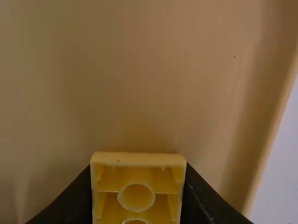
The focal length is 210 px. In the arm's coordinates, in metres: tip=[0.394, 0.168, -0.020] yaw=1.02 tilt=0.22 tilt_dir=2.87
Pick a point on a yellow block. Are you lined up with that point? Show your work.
Yellow block: at (139, 175)
Spot straight below the gripper: (136, 172)
Gap right in the image ~ 0.002 m
Gap up in the image ~ 0.010 m
Image right, in the arm's axes = (cos(yaw), sin(yaw)) = (cos(1.02), sin(1.02)) = (0.523, 0.852)
Image up, in the arm's axes = (-sin(yaw), cos(yaw)) = (-0.852, 0.523)
Move = gap right * image right + gap up * image up = 0.002 * (0.523, 0.852) + 0.010 * (-0.852, 0.523) = (-0.007, 0.007) m
Target = tip + move = (0.394, 0.168) + (-0.007, 0.007) = (0.387, 0.175) m
Distance to move = sqrt((-0.007)**2 + 0.007**2) = 0.010 m
Lined up (within 0.02 m)? 0.010 < 0.02, so yes
